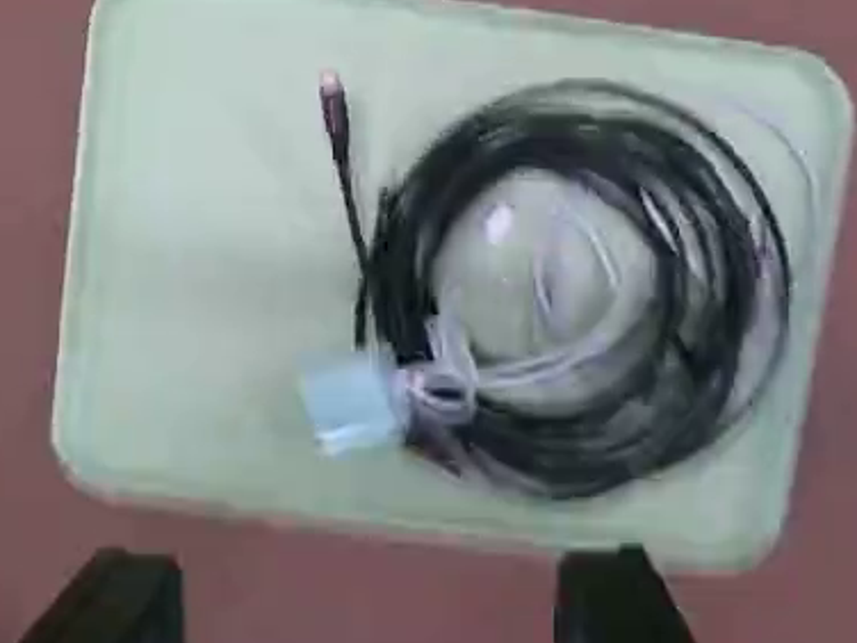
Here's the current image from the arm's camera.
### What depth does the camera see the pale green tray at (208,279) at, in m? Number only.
0.447

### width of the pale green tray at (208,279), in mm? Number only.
272

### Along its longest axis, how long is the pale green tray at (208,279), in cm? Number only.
38.4

